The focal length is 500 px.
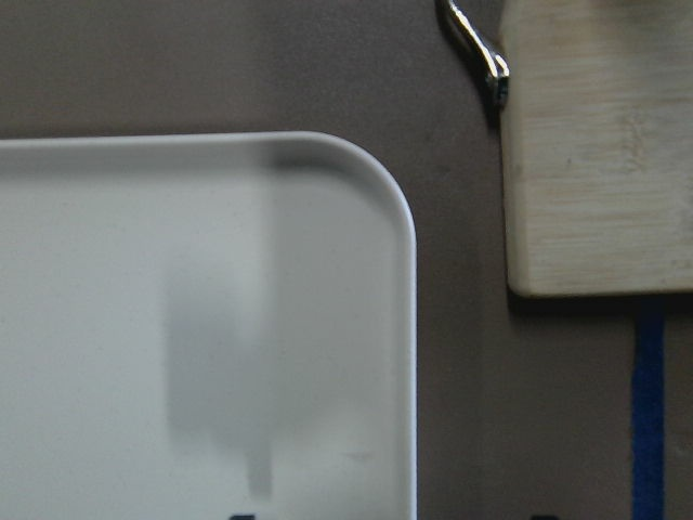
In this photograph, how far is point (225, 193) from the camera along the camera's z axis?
0.544ft

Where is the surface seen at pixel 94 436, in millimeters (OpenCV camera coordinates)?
(-88, 62, 175)

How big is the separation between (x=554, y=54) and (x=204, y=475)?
0.567ft

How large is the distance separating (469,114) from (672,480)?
134 mm

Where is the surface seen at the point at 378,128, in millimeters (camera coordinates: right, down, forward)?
(10, -42, 162)

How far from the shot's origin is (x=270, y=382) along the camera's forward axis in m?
0.17

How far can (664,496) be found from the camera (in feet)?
0.53

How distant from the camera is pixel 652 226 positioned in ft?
0.46

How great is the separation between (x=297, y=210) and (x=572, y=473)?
124 mm

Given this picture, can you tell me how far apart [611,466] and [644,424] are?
0.057ft

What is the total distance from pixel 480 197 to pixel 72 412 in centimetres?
15.8

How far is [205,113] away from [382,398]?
111mm

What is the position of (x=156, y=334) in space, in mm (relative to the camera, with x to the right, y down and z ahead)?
(-66, 26, 172)

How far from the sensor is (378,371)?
0.17 meters

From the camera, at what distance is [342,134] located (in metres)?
0.16

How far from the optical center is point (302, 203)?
0.16 metres

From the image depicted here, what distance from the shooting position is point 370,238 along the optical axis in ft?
0.54

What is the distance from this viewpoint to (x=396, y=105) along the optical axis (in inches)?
6.34
